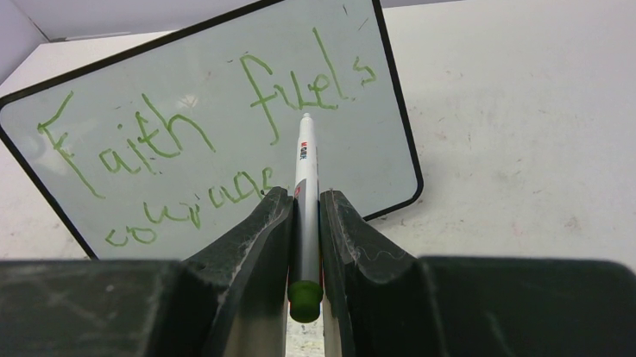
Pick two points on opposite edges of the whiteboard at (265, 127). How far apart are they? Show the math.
True span ≈ 29.9 cm
Endpoints: (52, 206), (397, 79)
Apparent span = √((397 - 52)² + (206 - 79)²) = 368 px
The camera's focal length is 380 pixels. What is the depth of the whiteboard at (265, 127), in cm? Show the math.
Distance = focal length · true span / apparent span = 380 · 29.9 / 368 = 30.9 cm
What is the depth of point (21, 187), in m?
0.518
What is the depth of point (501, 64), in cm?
47.2
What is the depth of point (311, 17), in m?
0.278
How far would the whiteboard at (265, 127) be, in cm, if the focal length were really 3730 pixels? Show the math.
Distance = focal length · true span / apparent span = 3730 · 29.9 / 368 = 303.1 cm
